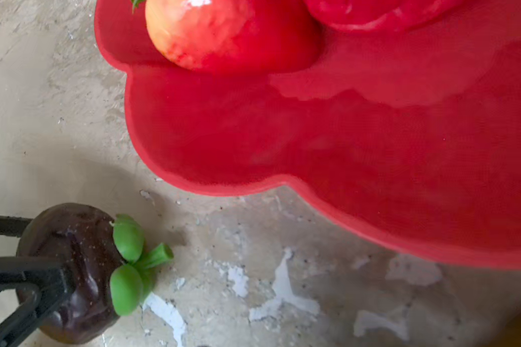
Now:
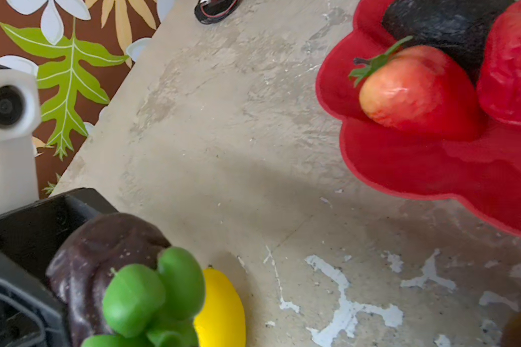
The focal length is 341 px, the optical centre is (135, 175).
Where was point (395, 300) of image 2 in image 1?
[245, 345]
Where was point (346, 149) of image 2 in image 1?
[134, 120]
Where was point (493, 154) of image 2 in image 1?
[337, 83]
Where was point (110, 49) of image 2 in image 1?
out of view
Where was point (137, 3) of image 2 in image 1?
out of view
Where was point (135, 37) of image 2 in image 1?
out of view
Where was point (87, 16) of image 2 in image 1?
out of view
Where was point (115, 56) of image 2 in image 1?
out of view
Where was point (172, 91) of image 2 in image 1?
out of view
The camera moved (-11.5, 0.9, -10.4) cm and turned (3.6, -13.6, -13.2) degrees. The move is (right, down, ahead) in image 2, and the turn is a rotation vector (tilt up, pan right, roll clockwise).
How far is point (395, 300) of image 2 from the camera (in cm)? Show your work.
In image 1: (245, 345)
Lens distortion: small, but non-square pixels can throw off triangulation
Depth: about 23.0 cm
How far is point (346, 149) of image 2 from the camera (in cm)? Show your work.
In image 1: (134, 120)
Lens distortion: small
Corrected for the turn = (134, 120) rotated by (-3.6, 13.6, 13.2) degrees = (226, 151)
Disparity in x = 226 - 346 = -120 px
Pixels from centre = 226 - 135 = 91 px
Depth = (focal length * move right - pixels from centre * move ahead) / disparity = (341 * (-11.5) - 91 * (-10.4)) / (-120) = (-3921.5 - (-946.4)) / (-120) = -2975.1 / (-120) = 24.8 cm
